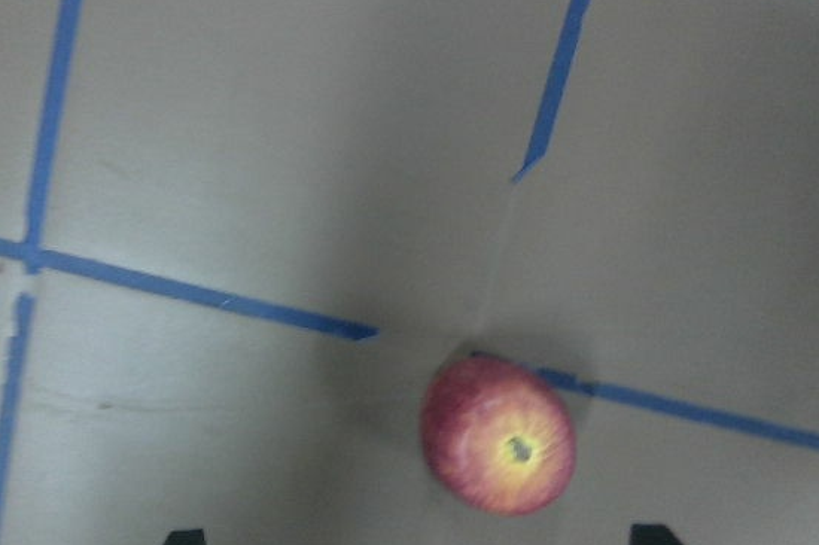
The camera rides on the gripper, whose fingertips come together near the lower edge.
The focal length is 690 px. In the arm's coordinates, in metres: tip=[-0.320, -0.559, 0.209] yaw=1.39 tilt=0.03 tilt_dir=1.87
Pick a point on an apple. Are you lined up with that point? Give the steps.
Apple: pixel (496, 425)
Spot straight below the gripper: (374, 360)
Error right in the image ≈ 0.053 m
Error up in the image ≈ -0.020 m
Image right, in the arm's axes = (cos(yaw), sin(yaw)) = (cos(1.39), sin(1.39)) = (0.180, 0.984)
Image up, in the arm's axes = (-sin(yaw), cos(yaw)) = (-0.984, 0.180)
Move = error right * image right + error up * image up = 0.053 * (0.180, 0.984) + (-0.020) * (-0.984, 0.180) = (0.029, 0.049) m
New position = tip + move = (-0.320, -0.559) + (0.029, 0.049) = (-0.291, -0.510) m
Distance to move = sqrt(0.029^2 + 0.049^2) = 0.057 m
Lined up (within 0.02 m)? 0.057 >= 0.02, so no
